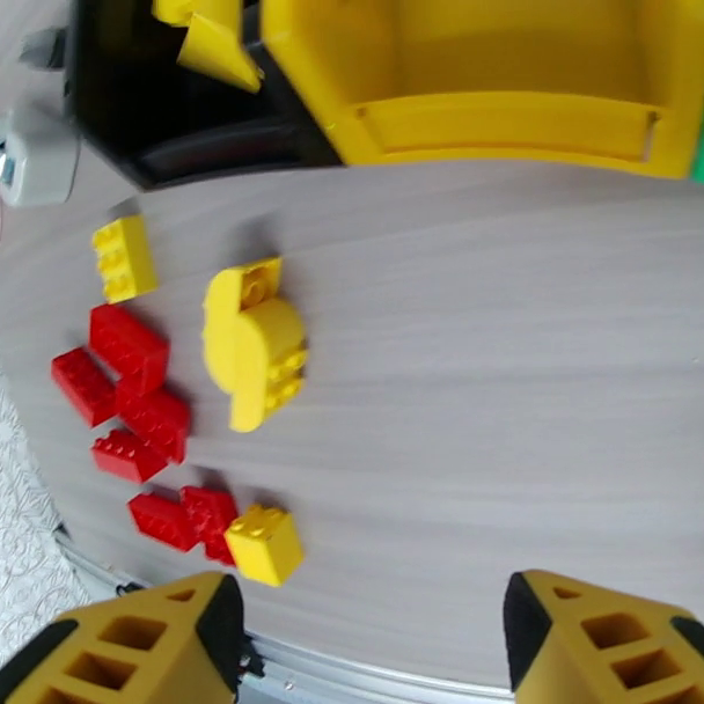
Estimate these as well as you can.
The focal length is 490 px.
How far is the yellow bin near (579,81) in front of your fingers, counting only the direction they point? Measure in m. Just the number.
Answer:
0.118
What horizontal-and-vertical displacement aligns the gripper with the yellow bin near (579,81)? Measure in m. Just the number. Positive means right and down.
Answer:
(0.070, -0.108)
